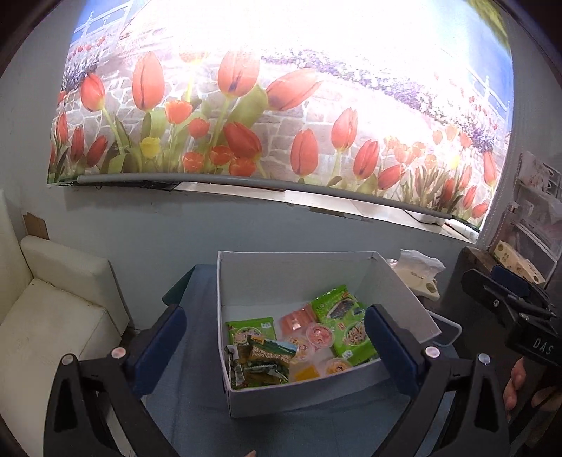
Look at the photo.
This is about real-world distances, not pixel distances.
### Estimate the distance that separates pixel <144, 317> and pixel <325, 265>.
770 millimetres

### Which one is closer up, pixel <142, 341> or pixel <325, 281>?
pixel <142, 341>

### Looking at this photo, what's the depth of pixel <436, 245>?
562 millimetres

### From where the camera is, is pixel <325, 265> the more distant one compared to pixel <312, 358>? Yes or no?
yes

